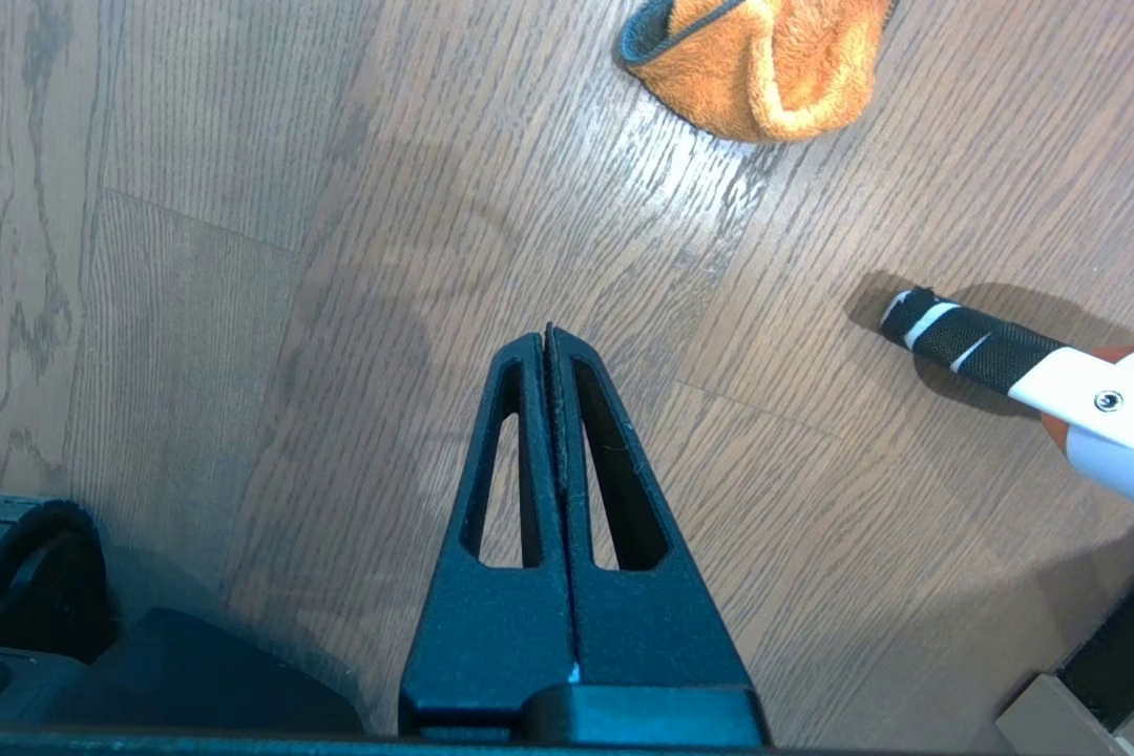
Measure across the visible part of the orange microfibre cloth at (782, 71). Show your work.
Real span ~ 11.8 cm
Endpoints: (631, 71), (873, 71)
Span in the image = 873 - 631 = 242 px
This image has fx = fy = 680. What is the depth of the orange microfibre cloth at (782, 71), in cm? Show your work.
Depth = focal length * real span / span in the image = 680 * 11.8 / 242 = 33.2 cm
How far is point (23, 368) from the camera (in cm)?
45.8
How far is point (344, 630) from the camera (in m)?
0.52
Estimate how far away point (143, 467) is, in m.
0.48
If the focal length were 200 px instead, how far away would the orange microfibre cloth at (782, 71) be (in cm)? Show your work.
Depth = focal length * real span / span in the image = 200 * 11.8 / 242 = 9.8 cm
